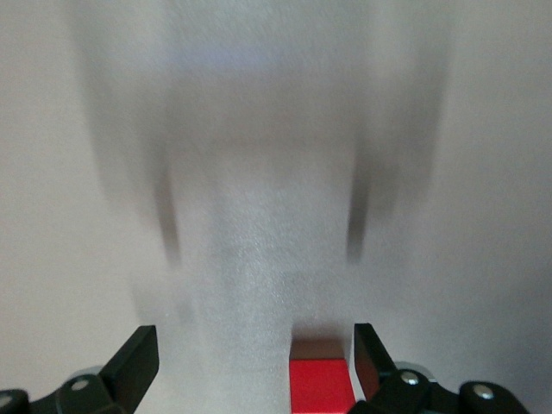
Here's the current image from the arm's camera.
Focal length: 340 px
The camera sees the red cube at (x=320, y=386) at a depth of 0.18 metres.
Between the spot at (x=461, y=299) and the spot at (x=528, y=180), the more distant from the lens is the spot at (x=461, y=299).
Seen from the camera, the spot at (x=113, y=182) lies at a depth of 0.16 metres.
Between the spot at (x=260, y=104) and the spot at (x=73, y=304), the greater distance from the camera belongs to the spot at (x=73, y=304).
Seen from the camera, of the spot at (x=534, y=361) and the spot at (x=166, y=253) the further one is the spot at (x=534, y=361).
